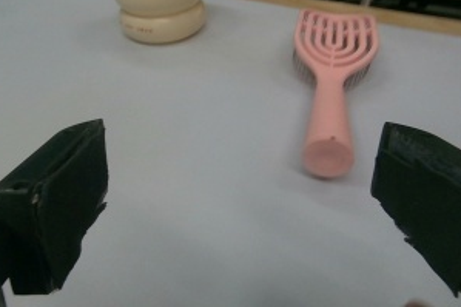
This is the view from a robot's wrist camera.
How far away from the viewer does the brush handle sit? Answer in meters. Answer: The camera is separated from the brush handle by 0.201 m.
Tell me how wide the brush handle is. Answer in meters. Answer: The breadth of the brush handle is about 0.023 m.
